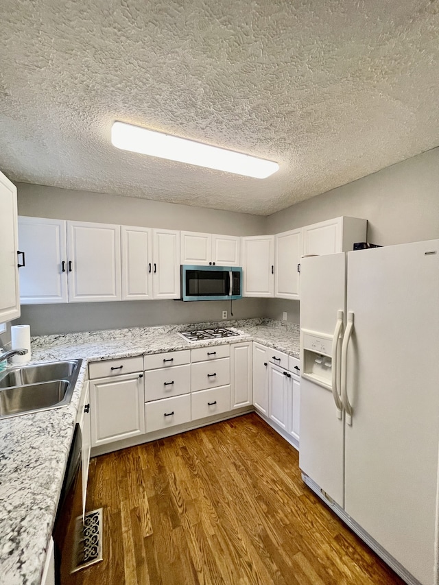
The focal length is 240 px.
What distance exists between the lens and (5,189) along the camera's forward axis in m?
1.40

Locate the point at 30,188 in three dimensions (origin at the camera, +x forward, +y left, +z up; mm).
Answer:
(2396, 1891, 1037)

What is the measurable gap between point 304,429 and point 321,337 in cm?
76

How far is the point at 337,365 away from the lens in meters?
1.52

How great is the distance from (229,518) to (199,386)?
43.7 inches

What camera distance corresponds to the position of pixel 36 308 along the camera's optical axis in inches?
96.0

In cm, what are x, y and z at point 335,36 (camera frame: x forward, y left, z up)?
(95, -46, 101)

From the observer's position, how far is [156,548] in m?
1.41

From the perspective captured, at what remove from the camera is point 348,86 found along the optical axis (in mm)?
1189

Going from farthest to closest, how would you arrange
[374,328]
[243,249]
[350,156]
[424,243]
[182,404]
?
[243,249]
[182,404]
[350,156]
[374,328]
[424,243]

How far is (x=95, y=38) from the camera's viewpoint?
37.3 inches

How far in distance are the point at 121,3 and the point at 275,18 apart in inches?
21.3

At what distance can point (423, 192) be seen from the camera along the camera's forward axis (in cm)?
182

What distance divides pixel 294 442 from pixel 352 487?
846 millimetres

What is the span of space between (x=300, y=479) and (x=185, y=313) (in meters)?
2.04

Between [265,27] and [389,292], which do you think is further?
[389,292]

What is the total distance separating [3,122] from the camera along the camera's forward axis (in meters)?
1.45

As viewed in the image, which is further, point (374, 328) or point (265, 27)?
point (374, 328)

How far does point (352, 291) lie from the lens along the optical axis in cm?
148

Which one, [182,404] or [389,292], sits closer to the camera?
[389,292]

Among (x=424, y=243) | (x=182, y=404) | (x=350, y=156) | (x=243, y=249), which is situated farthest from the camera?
(x=243, y=249)

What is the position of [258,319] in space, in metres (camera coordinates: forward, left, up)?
(3.58, -0.59, -0.41)

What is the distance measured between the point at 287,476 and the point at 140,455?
50.9 inches
